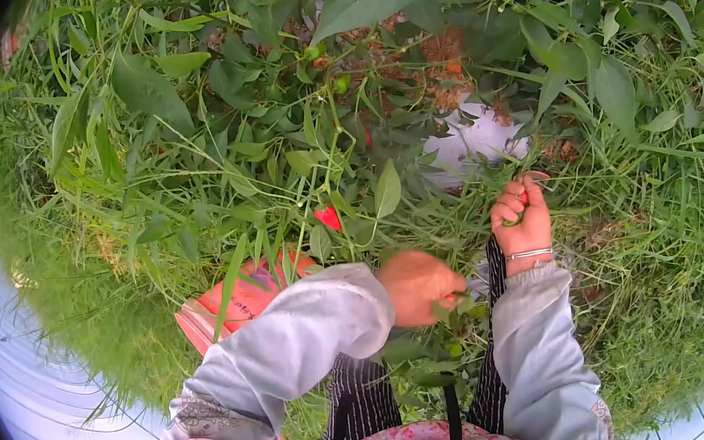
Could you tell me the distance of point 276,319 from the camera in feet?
0.796

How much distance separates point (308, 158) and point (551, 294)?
0.971ft

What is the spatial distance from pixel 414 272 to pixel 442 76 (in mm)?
379

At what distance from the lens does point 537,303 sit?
243mm

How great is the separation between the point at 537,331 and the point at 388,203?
229mm

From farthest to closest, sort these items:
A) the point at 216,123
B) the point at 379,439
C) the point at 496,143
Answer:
the point at 496,143, the point at 379,439, the point at 216,123

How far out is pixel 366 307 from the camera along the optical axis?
24.5cm

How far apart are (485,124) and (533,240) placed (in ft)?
0.928

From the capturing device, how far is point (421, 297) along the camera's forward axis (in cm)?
25.2

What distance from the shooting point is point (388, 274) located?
0.272 meters

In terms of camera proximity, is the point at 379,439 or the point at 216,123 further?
the point at 379,439

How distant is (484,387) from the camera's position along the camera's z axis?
1.195 ft

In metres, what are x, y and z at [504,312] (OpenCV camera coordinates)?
(0.173, 0.107, 0.273)

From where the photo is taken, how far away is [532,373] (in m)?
0.225

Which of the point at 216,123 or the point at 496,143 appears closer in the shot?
the point at 216,123

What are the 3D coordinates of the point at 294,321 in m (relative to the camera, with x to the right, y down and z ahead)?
(-0.053, 0.091, 0.236)

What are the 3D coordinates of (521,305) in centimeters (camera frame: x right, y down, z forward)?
(18.3, 9.5, 25.4)

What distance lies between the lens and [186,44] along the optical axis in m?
0.277

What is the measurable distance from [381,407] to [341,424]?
80 mm

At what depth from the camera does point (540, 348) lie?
22.6cm

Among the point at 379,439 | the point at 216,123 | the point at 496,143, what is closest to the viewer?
the point at 216,123

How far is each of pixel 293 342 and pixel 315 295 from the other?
0.180 ft
